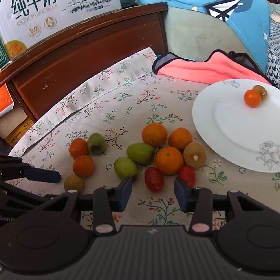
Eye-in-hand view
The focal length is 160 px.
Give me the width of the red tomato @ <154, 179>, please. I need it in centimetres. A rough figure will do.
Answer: That'd be about 2 cm.
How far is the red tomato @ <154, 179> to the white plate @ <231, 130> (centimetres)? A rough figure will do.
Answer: My estimate is 13 cm.
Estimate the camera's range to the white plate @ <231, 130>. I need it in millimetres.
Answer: Roughly 212 mm from the viewpoint.
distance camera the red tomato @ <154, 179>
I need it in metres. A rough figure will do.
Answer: 0.17 m or so.
